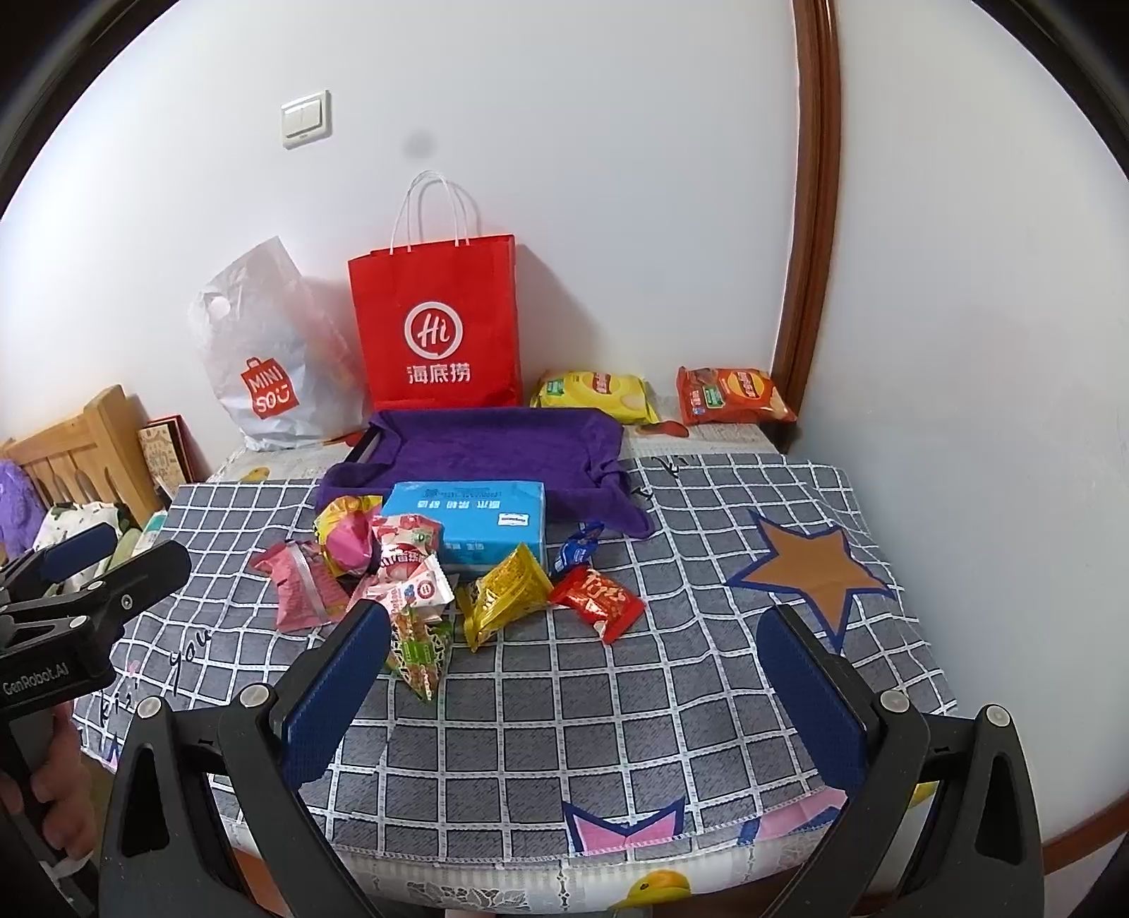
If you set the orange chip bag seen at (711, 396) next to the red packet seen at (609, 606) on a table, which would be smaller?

The red packet

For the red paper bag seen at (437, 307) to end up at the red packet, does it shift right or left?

Right

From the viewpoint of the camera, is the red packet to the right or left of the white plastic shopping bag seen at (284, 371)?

Right

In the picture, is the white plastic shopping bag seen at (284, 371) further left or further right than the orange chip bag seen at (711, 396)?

Left

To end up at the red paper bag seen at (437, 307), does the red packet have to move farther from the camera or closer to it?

Farther

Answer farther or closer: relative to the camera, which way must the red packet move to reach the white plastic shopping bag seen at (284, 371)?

Farther

